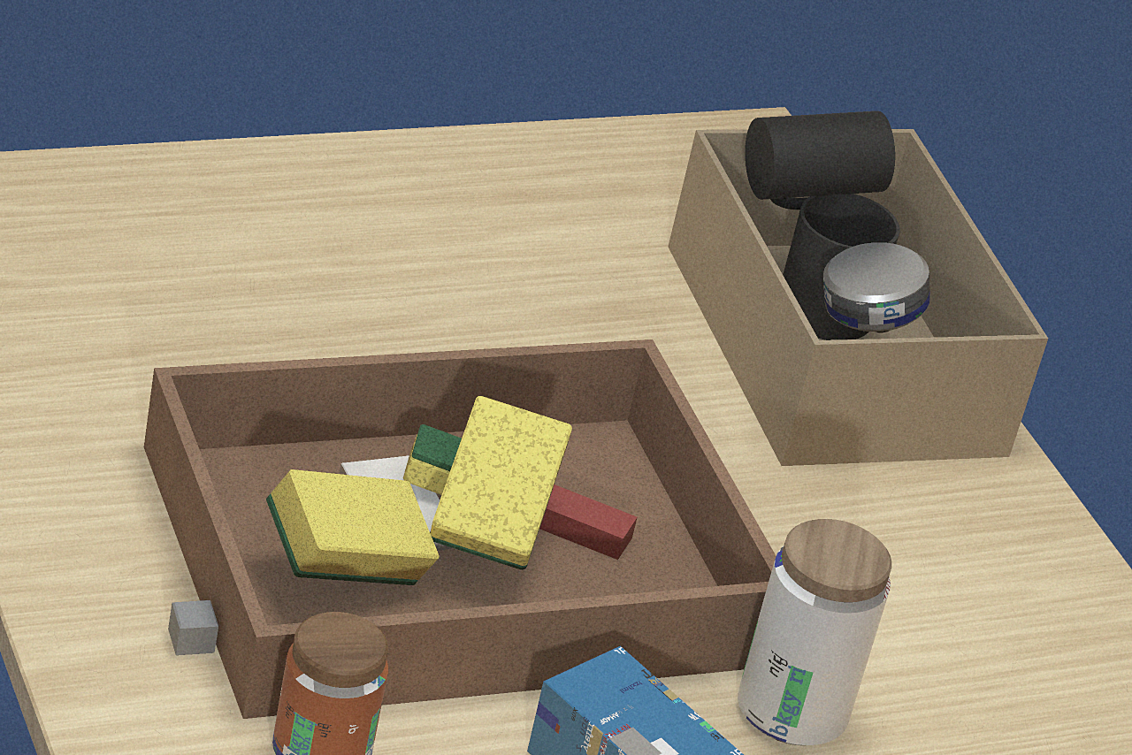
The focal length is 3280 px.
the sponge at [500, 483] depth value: 2.38 m
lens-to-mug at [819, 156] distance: 2.67 m
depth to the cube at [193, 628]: 2.27 m
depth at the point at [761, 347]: 2.62 m
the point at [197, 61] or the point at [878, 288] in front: the point at [878, 288]
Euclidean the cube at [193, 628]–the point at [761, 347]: 0.58 m
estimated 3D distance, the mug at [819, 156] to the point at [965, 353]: 0.22 m
